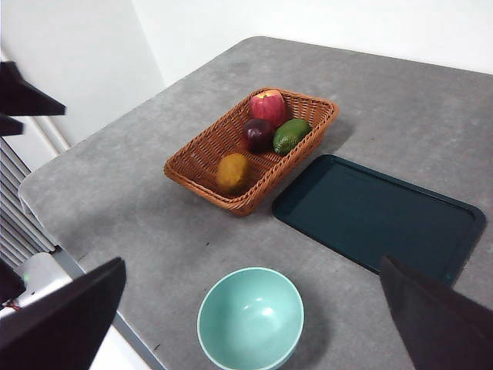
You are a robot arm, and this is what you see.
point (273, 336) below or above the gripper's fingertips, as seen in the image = below
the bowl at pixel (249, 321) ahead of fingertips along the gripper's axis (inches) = 9.2
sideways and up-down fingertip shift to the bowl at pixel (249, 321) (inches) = 0.1 to the left, 9.4 down
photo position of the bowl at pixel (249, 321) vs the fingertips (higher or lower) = lower
